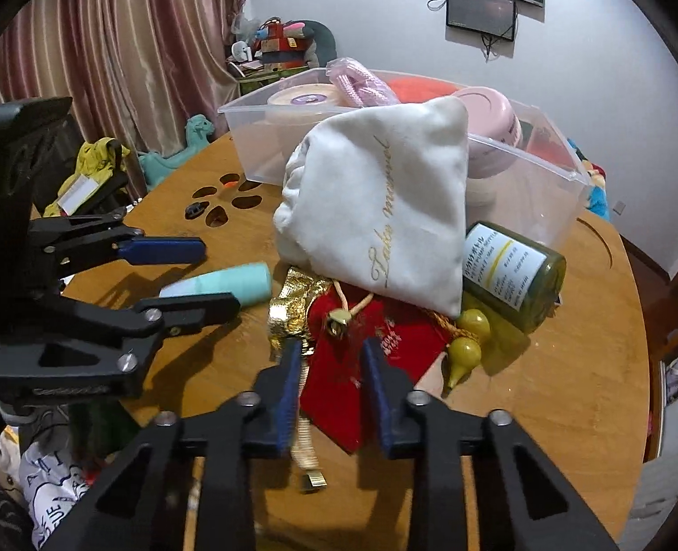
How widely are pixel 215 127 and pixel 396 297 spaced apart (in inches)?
79.41

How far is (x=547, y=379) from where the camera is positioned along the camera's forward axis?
11.1 centimetres

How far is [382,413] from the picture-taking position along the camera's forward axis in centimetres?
7.3

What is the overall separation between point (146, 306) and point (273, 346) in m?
0.065

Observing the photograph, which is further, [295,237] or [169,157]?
[169,157]

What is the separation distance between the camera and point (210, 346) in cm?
13.3

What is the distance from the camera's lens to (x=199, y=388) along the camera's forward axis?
0.118 metres

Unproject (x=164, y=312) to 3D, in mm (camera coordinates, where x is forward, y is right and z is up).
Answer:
(104, -78, -16)

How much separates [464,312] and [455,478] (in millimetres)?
88

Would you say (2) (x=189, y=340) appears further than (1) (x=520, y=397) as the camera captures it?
Yes

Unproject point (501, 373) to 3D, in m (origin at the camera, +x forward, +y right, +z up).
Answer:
(0.115, 0.083, -0.049)

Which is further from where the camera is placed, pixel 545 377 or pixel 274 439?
pixel 545 377

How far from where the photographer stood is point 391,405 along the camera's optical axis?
75mm

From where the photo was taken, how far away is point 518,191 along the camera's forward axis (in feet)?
0.401

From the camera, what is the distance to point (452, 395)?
0.362 feet

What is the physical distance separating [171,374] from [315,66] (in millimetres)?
1919

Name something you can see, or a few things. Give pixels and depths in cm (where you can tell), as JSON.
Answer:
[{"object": "clear bin", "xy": [569, 193]}, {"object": "red velvet pouch", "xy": [356, 375], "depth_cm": 11.0}, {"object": "green jar", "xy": [511, 277], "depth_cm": 9.7}, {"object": "white drawstring bag", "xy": [373, 206], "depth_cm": 12.5}]

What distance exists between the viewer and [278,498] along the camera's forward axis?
0.086m
